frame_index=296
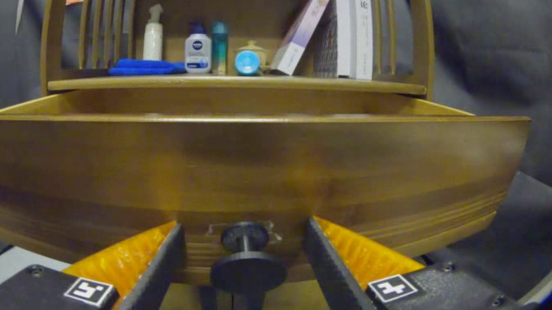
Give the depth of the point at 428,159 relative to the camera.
Roughly 15.6 centimetres

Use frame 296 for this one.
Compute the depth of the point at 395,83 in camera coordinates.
Roughly 32.1 centimetres

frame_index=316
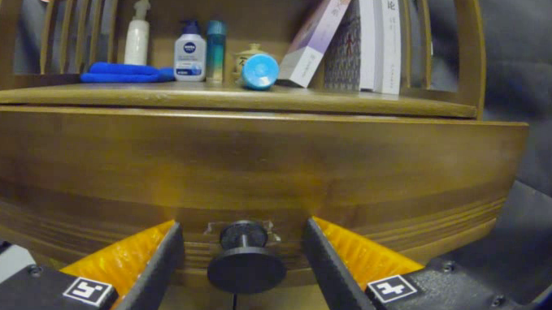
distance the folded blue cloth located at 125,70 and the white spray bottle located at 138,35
Roughly 13.1 centimetres

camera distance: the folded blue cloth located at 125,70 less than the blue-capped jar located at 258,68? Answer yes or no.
No

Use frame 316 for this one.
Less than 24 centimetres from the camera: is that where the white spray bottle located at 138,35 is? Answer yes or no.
No

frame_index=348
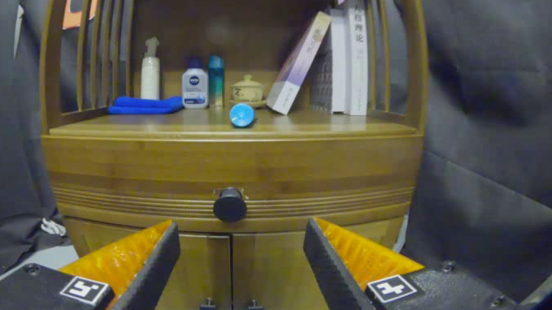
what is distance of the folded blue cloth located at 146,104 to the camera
Roughly 45.9 centimetres

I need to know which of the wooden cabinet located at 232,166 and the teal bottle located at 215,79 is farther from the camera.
The teal bottle

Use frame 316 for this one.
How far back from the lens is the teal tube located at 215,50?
Roughly 46.1 centimetres

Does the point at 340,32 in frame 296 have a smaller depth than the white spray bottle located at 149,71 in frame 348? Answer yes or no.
Yes

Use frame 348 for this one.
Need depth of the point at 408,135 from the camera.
Roughly 33.8 centimetres

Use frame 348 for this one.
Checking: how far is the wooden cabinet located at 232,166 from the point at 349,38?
Roughly 36.8 centimetres

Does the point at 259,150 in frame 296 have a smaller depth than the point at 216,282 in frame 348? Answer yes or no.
Yes

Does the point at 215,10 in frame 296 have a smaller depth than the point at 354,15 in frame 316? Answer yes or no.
No

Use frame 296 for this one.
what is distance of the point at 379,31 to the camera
Roughly 41.8 centimetres

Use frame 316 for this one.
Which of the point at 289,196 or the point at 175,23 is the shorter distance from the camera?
The point at 289,196

